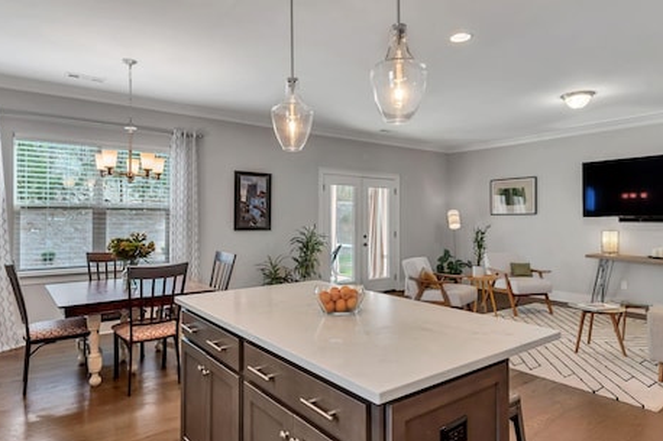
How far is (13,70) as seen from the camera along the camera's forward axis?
4.03 meters

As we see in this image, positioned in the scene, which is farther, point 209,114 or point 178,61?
point 209,114

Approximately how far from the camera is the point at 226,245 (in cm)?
568

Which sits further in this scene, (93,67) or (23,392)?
(93,67)

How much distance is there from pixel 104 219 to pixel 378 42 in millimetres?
3438

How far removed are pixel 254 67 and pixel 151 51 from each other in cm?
84

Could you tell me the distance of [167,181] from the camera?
5.26m

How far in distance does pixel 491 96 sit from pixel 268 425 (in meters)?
4.39

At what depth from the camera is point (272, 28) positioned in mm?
3151

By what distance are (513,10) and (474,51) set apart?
2.28ft

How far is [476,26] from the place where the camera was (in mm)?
3149

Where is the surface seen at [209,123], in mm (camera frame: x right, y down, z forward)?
(-1517, -1198, 5561)

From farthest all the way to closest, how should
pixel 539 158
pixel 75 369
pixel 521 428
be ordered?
pixel 539 158 → pixel 75 369 → pixel 521 428

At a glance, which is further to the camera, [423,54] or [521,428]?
[423,54]

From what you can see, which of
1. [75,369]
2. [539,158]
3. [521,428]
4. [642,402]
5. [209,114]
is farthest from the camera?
[539,158]

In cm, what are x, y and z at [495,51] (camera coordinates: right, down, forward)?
(131, -135, 361)

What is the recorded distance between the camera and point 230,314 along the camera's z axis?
6.58 ft

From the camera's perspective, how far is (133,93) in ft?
15.7

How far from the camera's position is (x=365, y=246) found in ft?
24.0

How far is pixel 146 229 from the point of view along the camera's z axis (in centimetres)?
511

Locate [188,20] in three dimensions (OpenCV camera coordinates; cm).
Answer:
(-96, -135, 305)

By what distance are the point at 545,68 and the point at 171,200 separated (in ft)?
13.3

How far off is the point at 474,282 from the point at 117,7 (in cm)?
558
